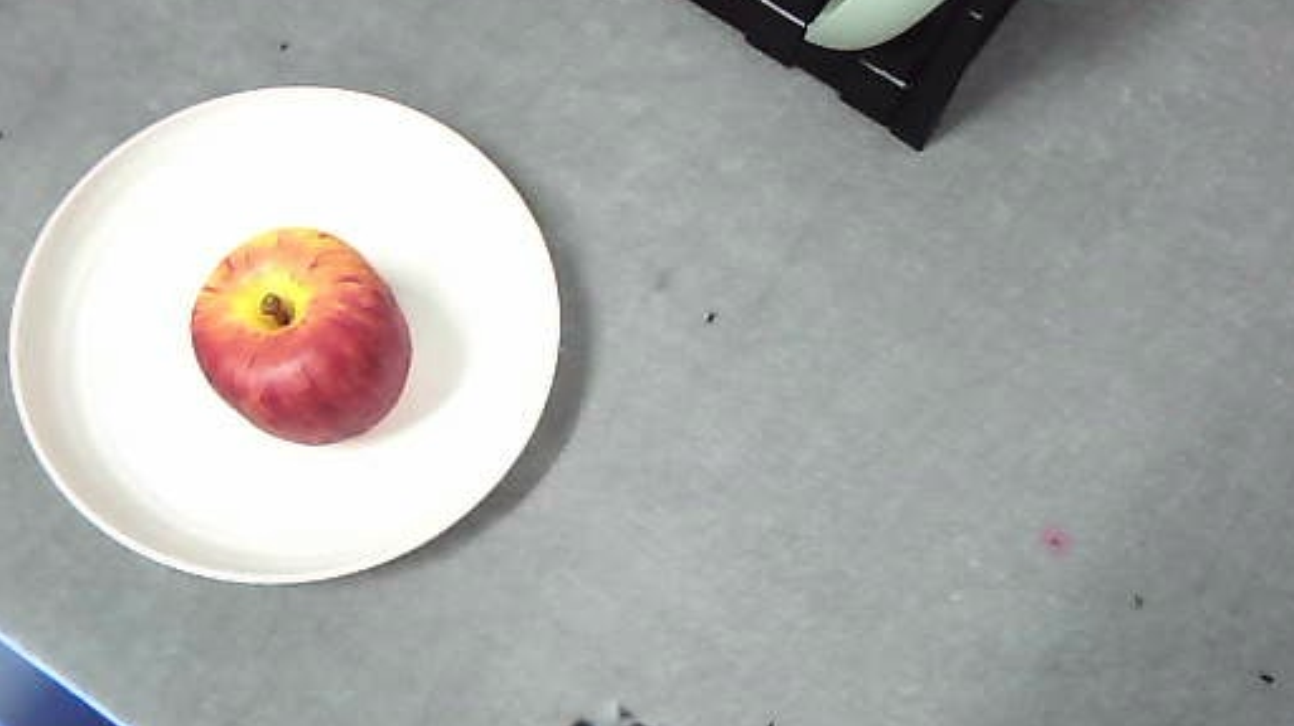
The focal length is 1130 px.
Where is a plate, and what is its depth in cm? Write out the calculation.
Location: (122, 467)
Edges: (8, 335), (561, 335)
Apparent span = 561 − 8 = 553 px
Physical span ≈ 20.2 cm
Depth = focal length × physical span / apparent span = 1130 × 20.2 / 553 = 41.3 cm
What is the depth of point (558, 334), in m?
0.428
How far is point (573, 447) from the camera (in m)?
0.440
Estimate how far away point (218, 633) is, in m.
0.415
